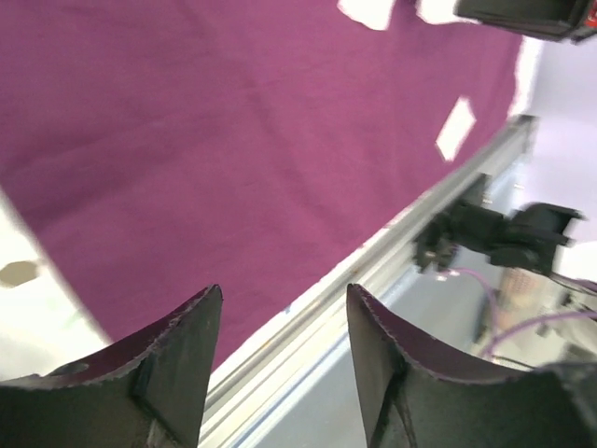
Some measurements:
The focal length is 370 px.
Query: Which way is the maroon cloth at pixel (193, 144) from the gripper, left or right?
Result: Left.
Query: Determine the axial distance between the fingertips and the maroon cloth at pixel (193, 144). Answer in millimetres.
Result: 101 mm.
